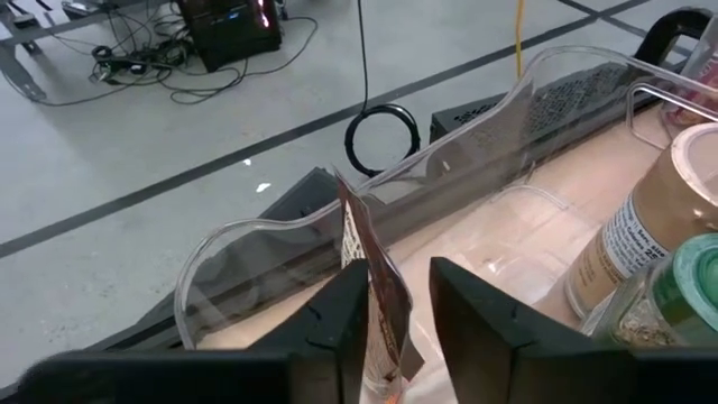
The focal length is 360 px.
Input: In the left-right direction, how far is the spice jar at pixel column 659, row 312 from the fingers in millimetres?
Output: right by 89
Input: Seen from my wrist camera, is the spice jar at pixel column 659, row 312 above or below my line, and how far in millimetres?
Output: down by 19
